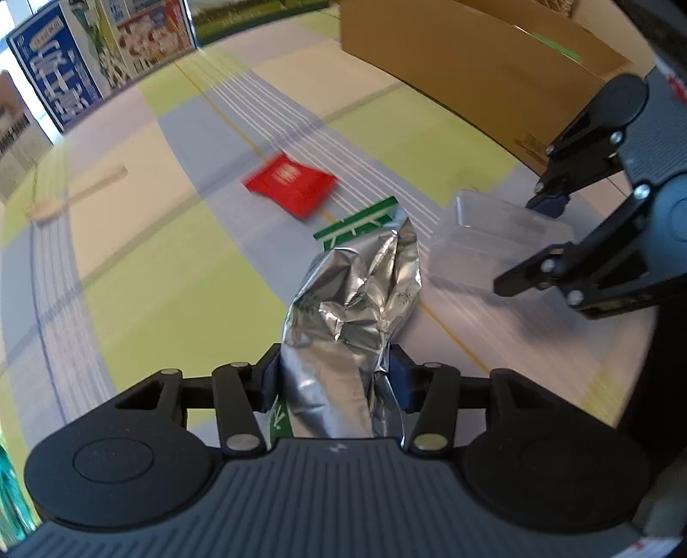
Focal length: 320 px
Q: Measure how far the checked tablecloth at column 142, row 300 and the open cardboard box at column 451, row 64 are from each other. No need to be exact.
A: About 0.37 meters
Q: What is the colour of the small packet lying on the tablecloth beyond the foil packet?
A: The small packet is red.
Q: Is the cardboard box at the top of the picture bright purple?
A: No, it is brown.
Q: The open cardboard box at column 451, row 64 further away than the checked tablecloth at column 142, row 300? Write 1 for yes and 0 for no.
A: 1
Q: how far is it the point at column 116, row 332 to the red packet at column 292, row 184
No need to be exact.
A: About 0.18 meters
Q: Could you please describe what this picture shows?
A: A black gripper holds a shiny foil packet above a table with a checked cloth, while a second gripper is positioned at a clear plastic container near a cardboard box.
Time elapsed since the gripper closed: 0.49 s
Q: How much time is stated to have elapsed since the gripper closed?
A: The stated elapsed time is 0.49 s.
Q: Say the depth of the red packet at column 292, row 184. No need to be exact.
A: About 0.24 meters
